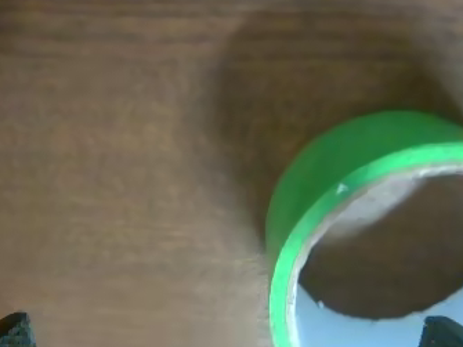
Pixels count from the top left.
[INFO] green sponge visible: N
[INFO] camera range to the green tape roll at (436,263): 16.9 cm
